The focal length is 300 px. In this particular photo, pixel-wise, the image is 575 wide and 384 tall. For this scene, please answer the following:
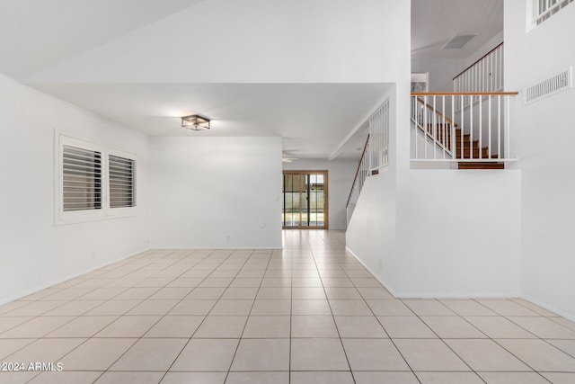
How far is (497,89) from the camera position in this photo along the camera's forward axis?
5176mm

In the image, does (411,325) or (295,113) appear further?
(295,113)

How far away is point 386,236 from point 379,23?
2.66m

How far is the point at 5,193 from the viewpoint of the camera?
3375mm

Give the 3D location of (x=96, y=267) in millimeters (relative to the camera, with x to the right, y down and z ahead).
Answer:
(-3119, 1233, 4887)

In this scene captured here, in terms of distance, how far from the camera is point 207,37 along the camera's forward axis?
11.9 ft

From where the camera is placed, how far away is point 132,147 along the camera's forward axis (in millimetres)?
5996

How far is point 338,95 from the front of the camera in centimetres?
404

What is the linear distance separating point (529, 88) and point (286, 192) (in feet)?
27.0

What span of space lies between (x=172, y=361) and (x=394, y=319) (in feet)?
6.69

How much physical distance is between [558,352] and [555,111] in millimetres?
2318

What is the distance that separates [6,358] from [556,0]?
6.24 metres

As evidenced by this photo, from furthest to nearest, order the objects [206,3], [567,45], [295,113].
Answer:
[295,113] > [206,3] > [567,45]

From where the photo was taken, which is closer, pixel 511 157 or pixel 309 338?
pixel 309 338

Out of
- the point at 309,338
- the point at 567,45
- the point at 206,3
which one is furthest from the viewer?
the point at 206,3

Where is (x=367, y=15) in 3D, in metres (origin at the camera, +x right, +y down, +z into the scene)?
(0.98, -2.14, 3.63)

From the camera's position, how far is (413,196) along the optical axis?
362cm

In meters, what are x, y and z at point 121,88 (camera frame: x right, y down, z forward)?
(-2.08, -1.30, 3.76)

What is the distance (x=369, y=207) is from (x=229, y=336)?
316cm

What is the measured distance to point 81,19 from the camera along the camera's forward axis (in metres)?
3.11

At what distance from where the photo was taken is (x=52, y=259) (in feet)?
13.1

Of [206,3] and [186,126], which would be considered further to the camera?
[186,126]

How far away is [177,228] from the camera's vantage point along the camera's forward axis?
6.69m
